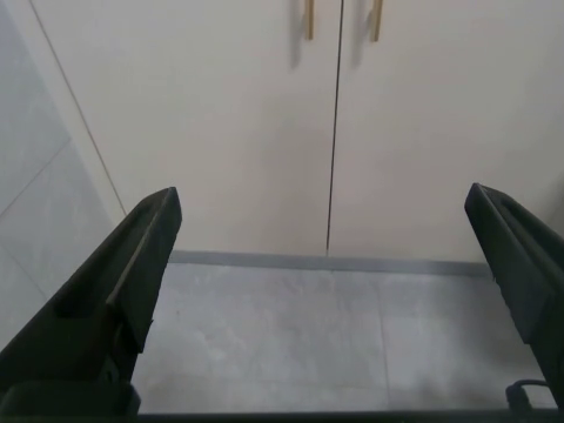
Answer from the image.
The distance between the camera and point (121, 192) comes out to 76.1 centimetres.
Of the two, point (423, 176) and point (7, 162), the one nearest the camera is point (7, 162).
The distance between the lens and point (48, 269) is 63.7 centimetres.
Looking through the camera, point (324, 375) is about 76.5 centimetres away.
Seen from the camera, point (340, 101) lies at a depth of 59.0 centimetres.
Taking depth into account, point (423, 176) and point (324, 375) are 43.6 centimetres apart.
Straight-line distance, point (7, 162) to point (48, 269): 18.6 centimetres.
